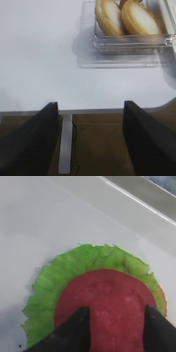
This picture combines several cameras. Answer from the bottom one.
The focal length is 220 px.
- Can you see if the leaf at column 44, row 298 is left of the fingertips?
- yes
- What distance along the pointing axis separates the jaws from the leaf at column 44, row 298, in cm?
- 6.0 cm
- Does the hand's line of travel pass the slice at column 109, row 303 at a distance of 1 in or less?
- yes
